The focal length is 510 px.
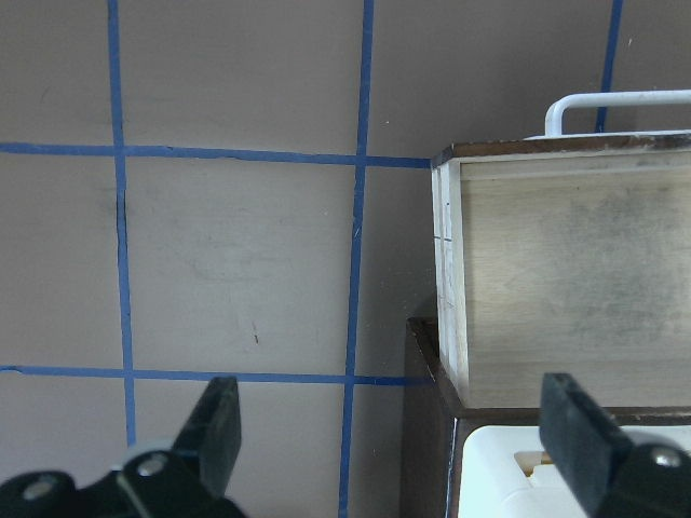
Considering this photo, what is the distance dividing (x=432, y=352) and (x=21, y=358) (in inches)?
17.11

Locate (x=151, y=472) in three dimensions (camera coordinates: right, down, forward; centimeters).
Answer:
(-3.8, 4.1, 9.6)

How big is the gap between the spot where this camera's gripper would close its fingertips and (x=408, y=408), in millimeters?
379

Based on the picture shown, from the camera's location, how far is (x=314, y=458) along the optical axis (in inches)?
22.45

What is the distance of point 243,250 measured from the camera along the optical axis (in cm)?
52.1

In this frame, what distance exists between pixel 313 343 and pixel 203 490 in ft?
1.516

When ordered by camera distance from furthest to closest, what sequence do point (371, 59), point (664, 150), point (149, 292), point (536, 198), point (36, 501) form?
point (149, 292), point (371, 59), point (536, 198), point (664, 150), point (36, 501)

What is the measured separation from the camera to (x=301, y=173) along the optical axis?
0.508 meters

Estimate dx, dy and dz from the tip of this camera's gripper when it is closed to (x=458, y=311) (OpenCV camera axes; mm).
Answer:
(67, 2, 221)

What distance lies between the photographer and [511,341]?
1.360 ft

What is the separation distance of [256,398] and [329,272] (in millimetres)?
164

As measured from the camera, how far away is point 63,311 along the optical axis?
0.527m

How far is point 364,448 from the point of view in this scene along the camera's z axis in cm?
57.0

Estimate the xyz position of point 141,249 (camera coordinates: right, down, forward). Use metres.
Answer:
(-0.217, -0.008, 0.517)

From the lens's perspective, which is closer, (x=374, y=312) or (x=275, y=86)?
(x=275, y=86)

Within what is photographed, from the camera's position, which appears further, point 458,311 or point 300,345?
point 300,345

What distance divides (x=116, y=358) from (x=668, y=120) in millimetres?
625

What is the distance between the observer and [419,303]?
1.765 feet

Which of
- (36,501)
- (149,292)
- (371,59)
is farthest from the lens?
(149,292)

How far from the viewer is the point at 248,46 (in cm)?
48.3

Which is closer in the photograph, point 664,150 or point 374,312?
point 664,150

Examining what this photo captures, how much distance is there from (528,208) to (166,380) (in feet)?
1.340

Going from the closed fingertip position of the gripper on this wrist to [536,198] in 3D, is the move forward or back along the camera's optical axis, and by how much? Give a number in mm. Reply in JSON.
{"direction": "forward", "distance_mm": 250}

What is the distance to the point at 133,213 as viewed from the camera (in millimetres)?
510

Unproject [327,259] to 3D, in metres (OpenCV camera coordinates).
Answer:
(-0.027, 0.002, 0.526)

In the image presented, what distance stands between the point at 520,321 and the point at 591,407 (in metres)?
0.306

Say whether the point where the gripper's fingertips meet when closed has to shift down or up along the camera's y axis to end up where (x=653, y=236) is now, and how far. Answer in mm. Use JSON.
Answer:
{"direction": "up", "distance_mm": 56}
